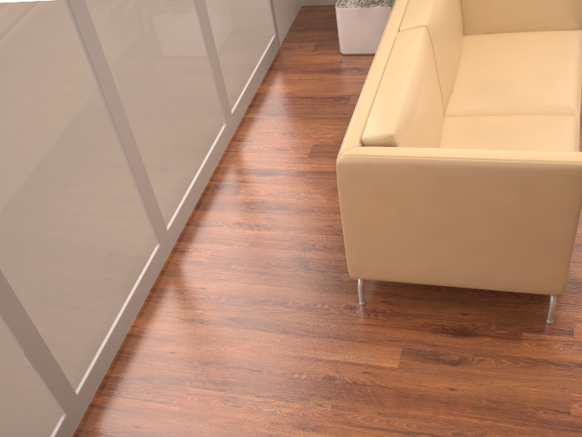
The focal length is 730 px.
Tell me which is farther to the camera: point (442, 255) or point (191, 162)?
point (191, 162)

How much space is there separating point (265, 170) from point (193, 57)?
2.32 feet

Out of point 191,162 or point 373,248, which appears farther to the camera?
point 191,162

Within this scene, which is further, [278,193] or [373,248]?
[278,193]

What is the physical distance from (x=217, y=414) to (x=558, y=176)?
1.56 meters

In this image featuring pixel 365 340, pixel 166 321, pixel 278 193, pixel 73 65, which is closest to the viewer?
pixel 73 65

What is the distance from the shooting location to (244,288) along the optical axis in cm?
342

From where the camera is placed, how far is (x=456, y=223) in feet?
9.12

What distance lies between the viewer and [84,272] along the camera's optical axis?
2.95 m

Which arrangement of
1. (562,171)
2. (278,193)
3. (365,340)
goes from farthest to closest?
1. (278,193)
2. (365,340)
3. (562,171)

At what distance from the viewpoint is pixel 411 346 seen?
9.86 ft

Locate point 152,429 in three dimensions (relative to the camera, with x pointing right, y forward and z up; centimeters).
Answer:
(-56, 287, -86)

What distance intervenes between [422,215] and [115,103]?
1.36 meters

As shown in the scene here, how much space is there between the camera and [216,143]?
4.17 meters

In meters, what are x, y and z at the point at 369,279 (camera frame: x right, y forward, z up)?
(0.33, 3.10, -0.26)

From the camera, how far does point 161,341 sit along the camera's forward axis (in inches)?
127

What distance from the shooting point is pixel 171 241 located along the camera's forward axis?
12.1 feet

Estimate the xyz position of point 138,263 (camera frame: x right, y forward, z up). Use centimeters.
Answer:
(-71, 338, -21)

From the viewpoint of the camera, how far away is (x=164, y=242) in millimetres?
3604

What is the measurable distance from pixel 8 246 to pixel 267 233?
1475 mm

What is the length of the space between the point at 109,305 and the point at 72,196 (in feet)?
1.79

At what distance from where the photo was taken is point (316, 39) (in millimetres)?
5153

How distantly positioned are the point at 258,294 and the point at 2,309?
49.2 inches
